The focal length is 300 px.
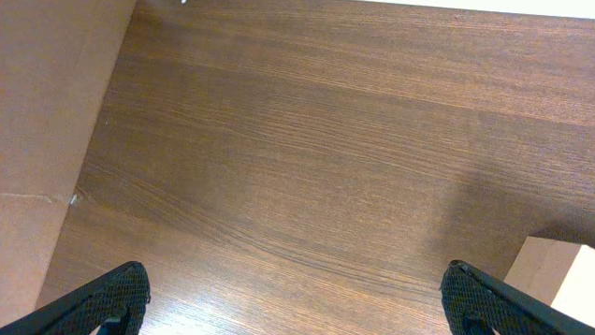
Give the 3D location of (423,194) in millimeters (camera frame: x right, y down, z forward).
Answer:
(172, 36, 414)

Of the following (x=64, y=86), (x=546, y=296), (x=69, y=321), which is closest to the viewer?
(x=69, y=321)

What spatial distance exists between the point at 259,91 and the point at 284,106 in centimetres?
5.2

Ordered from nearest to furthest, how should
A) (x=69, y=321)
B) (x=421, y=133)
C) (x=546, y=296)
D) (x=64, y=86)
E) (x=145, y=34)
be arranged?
(x=69, y=321) → (x=546, y=296) → (x=421, y=133) → (x=64, y=86) → (x=145, y=34)

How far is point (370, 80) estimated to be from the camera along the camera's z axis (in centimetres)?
45.6

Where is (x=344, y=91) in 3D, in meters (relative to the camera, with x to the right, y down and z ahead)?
(0.072, -0.116, 0.462)

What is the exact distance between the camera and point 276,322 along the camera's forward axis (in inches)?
16.91

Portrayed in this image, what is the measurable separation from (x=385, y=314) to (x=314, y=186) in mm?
197

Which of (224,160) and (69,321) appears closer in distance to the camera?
(69,321)

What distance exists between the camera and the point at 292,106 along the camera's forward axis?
477 mm

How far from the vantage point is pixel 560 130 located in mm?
389

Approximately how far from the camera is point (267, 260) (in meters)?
0.447

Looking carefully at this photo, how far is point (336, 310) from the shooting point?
1.360 feet

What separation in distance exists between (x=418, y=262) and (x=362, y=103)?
9.32 inches

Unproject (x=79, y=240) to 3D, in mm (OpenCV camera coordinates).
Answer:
(-379, 127, 526)

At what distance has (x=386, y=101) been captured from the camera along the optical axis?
446mm

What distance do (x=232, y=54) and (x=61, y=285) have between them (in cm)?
49.5

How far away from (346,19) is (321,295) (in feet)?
1.379

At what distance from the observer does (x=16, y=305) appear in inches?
19.67

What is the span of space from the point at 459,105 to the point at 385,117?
0.333ft

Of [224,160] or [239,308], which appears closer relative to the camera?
[239,308]

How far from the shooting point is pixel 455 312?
0.290ft
